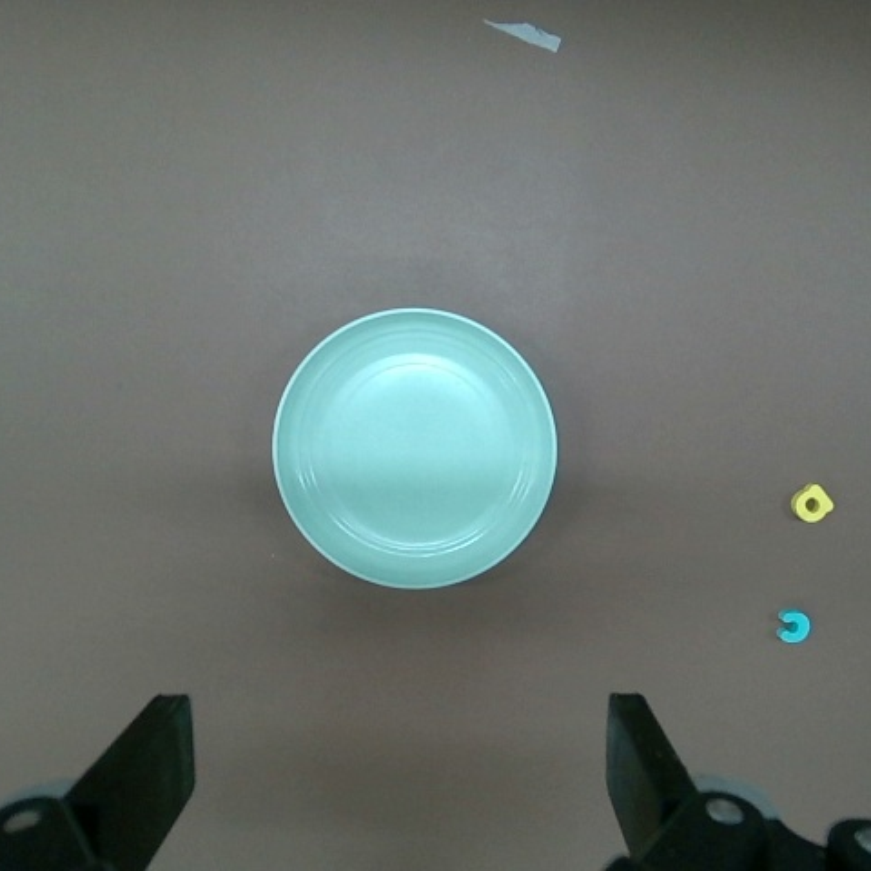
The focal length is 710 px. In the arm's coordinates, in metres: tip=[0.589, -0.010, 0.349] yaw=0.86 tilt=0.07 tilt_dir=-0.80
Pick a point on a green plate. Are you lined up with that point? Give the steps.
Green plate: pixel (414, 440)
Where the gripper would land: (435, 455)
Offset right in the image ≈ -0.015 m
Offset up in the image ≈ 0.012 m
Image right, in the arm's axes = (cos(yaw), sin(yaw)) = (cos(0.86), sin(0.86)) = (0.652, 0.758)
Image up, in the arm's axes = (-sin(yaw), cos(yaw)) = (-0.758, 0.652)
Move = offset right · image right + offset up · image up = -0.015 · (0.652, 0.758) + 0.012 · (-0.758, 0.652) = (-0.019, -0.004) m
Target = tip + move = (0.589, -0.010) + (-0.019, -0.004) = (0.570, -0.014) m
Distance to move = √((-0.019)² + (-0.004)²) = 0.019 m
Lined up (within 0.02 m)? 0.019 < 0.02, so yes
